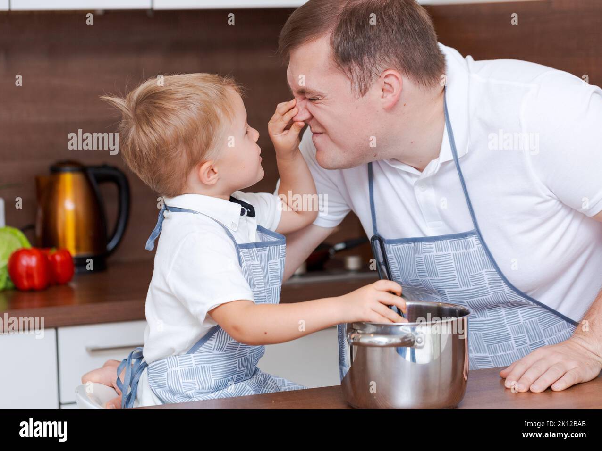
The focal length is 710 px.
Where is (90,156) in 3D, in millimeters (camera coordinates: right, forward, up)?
(-655, 2214, 214)

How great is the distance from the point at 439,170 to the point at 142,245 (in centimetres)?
126

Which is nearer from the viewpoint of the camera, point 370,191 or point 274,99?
point 370,191

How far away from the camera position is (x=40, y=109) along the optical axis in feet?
7.09

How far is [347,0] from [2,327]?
105cm

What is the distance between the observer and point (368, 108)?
4.07 ft

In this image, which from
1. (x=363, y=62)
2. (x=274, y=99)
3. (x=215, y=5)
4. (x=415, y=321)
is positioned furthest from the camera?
(x=274, y=99)

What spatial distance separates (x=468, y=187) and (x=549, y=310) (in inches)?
10.4

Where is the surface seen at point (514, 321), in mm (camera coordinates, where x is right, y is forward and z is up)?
(382, 1267, -172)

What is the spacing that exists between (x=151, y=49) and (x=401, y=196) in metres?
1.21

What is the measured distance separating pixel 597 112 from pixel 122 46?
152cm

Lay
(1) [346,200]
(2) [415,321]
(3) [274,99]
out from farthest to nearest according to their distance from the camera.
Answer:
1. (3) [274,99]
2. (1) [346,200]
3. (2) [415,321]

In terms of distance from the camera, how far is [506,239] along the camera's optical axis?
1.24 m

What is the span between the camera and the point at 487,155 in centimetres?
122

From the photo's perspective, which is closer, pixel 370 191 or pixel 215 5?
pixel 370 191

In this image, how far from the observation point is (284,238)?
3.92 ft

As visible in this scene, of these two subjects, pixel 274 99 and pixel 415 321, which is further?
pixel 274 99

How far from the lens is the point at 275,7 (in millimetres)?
2018

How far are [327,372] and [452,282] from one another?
67 centimetres

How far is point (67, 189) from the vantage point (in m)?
1.96

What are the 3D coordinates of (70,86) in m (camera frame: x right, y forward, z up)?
(-0.71, 2.18, 0.43)

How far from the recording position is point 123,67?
2.20 m

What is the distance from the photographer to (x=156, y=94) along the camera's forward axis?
1.10m
